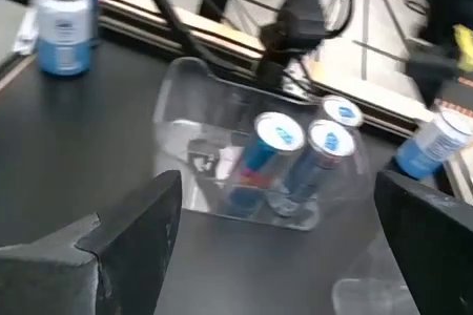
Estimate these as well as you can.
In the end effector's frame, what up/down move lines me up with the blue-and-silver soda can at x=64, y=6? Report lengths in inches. Up 1.9 in.
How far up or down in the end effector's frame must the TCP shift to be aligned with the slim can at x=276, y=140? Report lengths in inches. Down 3.1 in.
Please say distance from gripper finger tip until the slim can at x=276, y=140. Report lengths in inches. 9.5 in.
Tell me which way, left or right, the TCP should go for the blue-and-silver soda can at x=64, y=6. Left.
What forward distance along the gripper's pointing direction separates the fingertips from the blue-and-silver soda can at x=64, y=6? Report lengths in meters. 0.347 m.
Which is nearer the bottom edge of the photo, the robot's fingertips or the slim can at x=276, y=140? The robot's fingertips.
